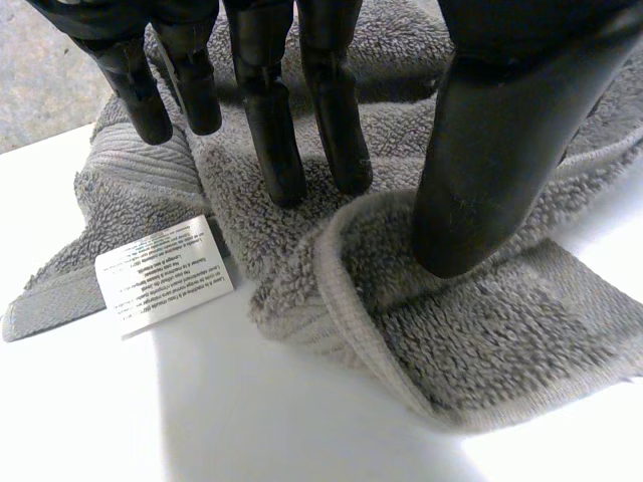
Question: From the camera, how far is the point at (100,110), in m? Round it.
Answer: 0.60 meters.

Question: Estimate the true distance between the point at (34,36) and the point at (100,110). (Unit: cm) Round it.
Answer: 12 centimeters.

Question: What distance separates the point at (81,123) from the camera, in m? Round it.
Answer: 0.60 meters.

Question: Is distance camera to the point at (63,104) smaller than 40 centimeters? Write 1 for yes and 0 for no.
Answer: 0

